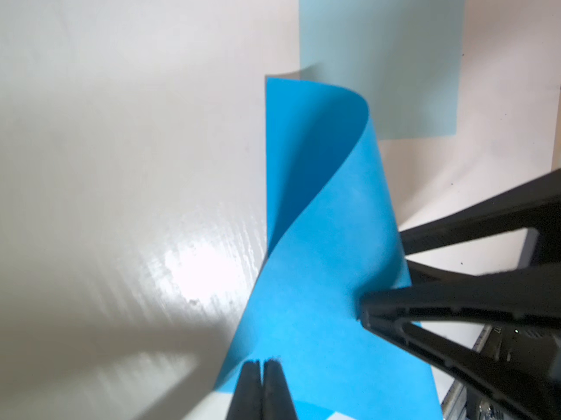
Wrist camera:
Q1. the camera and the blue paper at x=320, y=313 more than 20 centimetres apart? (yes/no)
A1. No

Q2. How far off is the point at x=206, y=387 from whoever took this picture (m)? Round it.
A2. Depth: 0.10 metres.

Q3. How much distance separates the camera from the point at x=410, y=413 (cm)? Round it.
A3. I'd estimate 15 centimetres.

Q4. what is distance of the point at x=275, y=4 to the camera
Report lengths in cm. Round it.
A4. I'd say 9 centimetres.

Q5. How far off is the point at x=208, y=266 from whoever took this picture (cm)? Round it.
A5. Its depth is about 9 centimetres.

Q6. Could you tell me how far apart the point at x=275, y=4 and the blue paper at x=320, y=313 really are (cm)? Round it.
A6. I'd say 11 centimetres.

